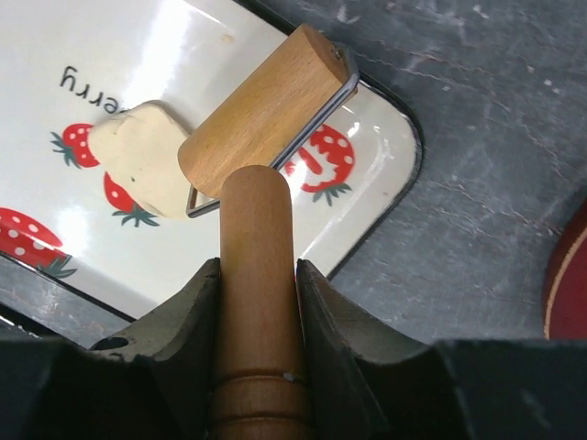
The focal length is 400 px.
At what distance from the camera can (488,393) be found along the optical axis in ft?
0.105

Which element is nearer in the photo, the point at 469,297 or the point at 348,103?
the point at 348,103

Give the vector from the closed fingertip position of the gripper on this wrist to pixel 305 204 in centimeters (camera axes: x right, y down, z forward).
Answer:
(2.0, -2.8, 13.3)

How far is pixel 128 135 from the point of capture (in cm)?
25.5

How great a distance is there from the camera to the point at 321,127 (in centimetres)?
25.5

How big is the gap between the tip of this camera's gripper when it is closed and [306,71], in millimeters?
83

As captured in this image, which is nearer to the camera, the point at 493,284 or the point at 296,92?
the point at 296,92

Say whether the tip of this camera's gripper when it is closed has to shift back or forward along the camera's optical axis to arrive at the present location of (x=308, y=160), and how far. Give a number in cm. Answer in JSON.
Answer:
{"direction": "forward", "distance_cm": 11.7}

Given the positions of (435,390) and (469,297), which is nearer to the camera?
(435,390)

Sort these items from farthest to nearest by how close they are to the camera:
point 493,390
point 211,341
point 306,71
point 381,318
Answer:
point 381,318
point 306,71
point 211,341
point 493,390

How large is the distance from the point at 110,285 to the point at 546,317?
0.333m

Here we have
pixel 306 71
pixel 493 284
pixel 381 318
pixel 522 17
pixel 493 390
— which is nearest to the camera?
pixel 493 390

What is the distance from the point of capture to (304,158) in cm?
26.5

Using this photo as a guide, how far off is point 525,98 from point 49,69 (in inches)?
11.72

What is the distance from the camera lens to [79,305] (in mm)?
348

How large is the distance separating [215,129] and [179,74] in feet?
0.282

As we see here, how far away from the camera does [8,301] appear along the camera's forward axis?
35.3cm

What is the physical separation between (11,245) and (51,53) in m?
0.163

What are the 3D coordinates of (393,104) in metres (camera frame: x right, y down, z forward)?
(0.060, -0.070, 0.245)

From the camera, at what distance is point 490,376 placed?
3.3 cm

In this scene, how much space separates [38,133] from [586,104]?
35.3 cm

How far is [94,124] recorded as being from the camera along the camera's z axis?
0.848ft

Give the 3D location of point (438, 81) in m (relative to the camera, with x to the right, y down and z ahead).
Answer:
(0.085, -0.082, 0.241)

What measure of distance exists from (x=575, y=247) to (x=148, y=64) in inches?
11.37

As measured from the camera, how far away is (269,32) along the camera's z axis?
22.9 centimetres

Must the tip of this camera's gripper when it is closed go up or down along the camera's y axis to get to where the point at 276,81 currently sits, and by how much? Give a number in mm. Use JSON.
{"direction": "up", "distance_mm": 77}

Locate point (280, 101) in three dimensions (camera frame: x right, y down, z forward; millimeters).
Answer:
(-6, -51, 171)
